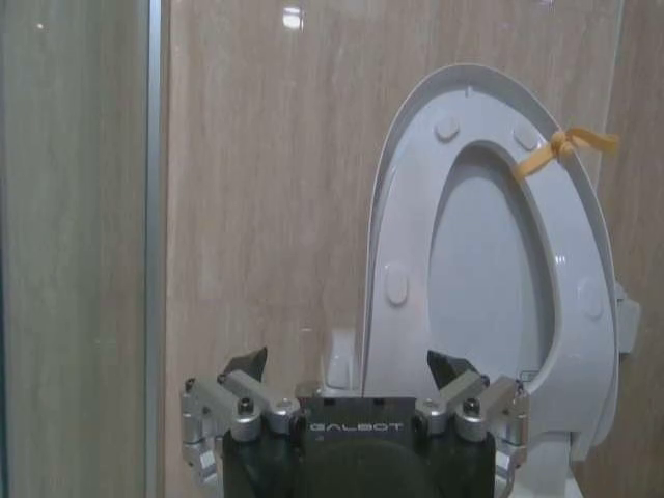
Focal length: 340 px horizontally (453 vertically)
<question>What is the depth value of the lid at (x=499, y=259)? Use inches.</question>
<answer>20.7</answer>
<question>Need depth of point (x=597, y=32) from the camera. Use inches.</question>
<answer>32.9</answer>
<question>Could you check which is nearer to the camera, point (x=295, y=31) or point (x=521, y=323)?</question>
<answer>point (x=521, y=323)</answer>
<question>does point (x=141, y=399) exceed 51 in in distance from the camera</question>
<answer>No.</answer>
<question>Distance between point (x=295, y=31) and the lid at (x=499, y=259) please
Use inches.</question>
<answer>22.4</answer>
